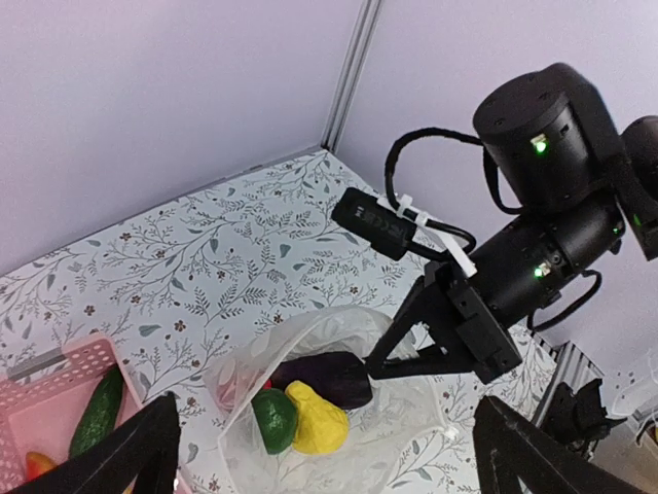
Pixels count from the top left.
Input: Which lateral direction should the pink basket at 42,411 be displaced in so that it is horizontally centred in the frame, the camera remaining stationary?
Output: right
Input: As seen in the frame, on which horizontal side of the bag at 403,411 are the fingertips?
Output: left
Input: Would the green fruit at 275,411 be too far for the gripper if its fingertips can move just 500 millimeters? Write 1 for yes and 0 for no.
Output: 0
